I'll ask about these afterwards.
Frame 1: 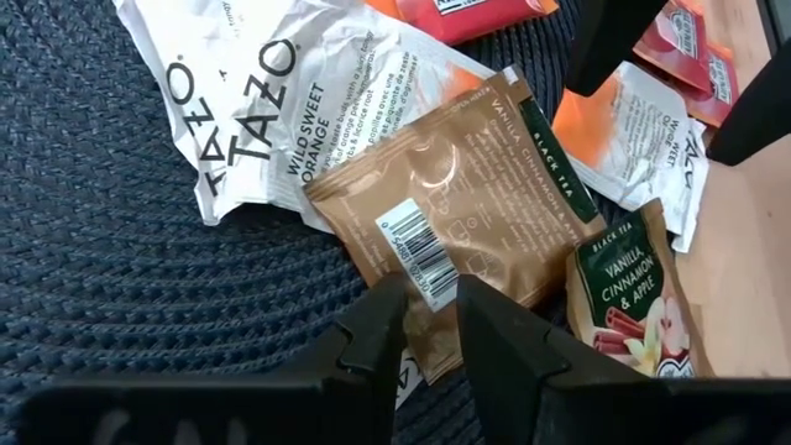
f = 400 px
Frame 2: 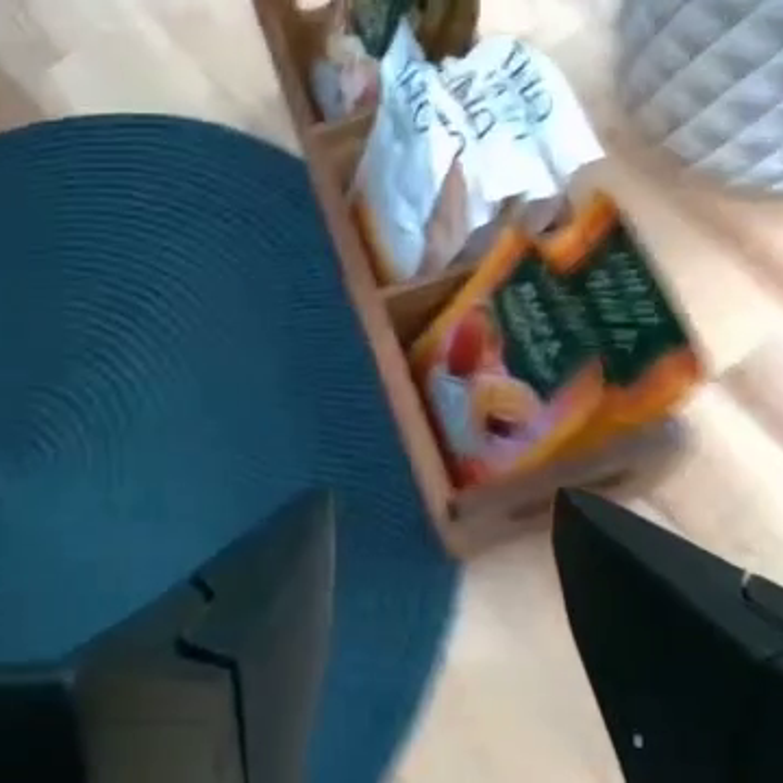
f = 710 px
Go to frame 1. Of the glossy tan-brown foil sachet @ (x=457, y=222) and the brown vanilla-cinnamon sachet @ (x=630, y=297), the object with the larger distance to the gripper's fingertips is the brown vanilla-cinnamon sachet.
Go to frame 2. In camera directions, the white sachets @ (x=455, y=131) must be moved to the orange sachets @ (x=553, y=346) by 0.027 m to the right, 0.071 m down and 0.020 m back.
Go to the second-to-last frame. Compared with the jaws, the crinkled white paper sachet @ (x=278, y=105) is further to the left in the image.
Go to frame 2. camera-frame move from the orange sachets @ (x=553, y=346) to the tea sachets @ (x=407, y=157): 0.042 m to the left, 0.063 m up and 0.023 m forward
